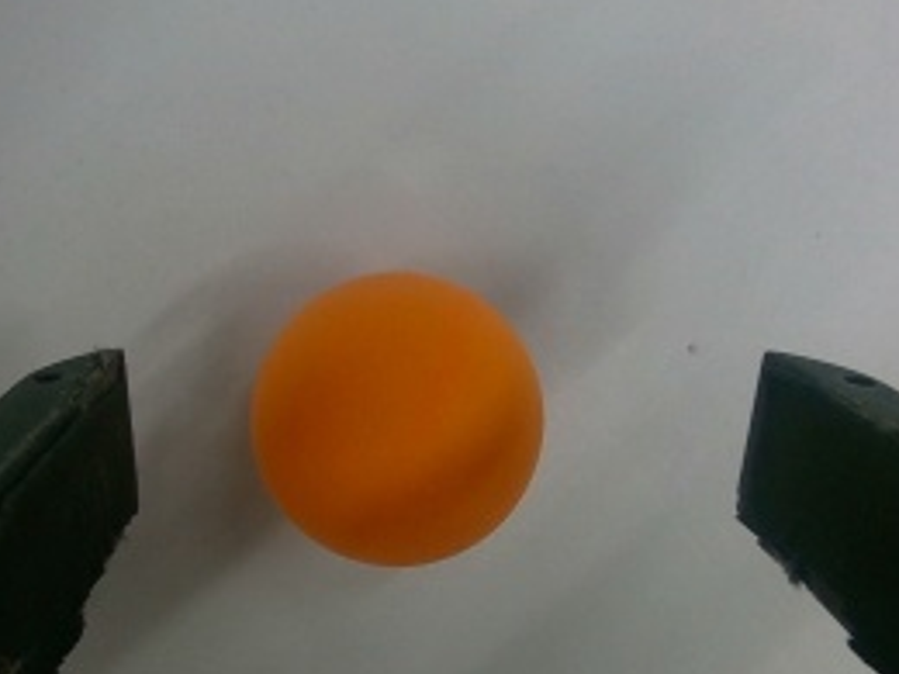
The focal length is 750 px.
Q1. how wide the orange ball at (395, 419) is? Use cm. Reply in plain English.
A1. A grasp on the orange ball at (395, 419) requires a jaw opening of about 3.9 centimetres.

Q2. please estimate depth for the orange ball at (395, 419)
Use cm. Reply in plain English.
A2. Relative to the camera, the orange ball at (395, 419) sits at a depth of 9.7 centimetres.

